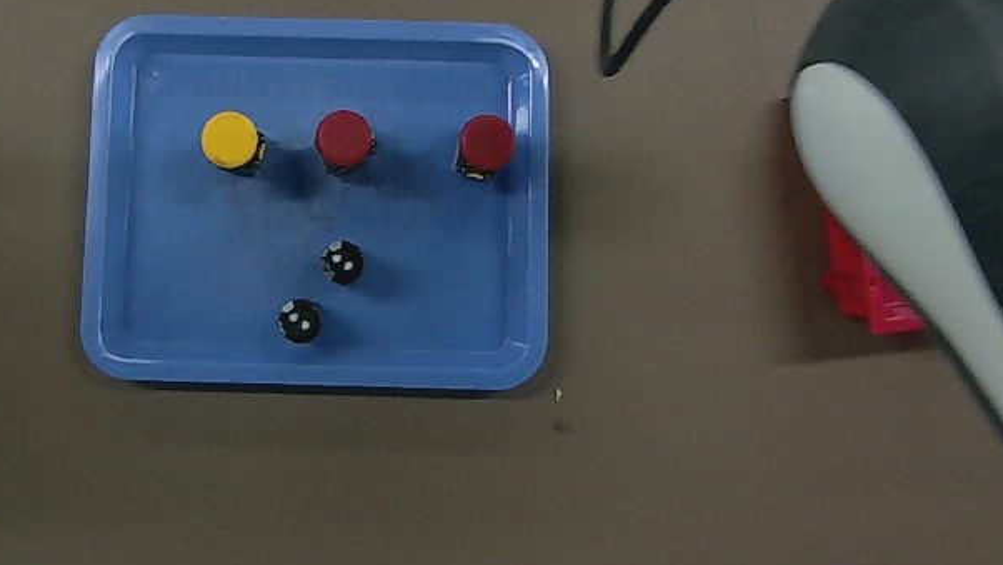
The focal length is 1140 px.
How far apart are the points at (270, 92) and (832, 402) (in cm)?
47.4
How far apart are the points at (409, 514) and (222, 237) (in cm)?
24.2
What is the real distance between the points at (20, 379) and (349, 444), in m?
0.25
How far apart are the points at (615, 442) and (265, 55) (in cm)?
38.4
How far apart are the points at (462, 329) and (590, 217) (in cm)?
12.7
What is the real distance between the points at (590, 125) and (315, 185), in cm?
21.1
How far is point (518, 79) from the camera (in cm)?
84.9
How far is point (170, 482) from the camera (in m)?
0.83
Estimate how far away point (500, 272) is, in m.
0.84
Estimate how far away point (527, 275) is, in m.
0.83
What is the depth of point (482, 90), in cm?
85.6
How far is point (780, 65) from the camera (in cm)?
86.7
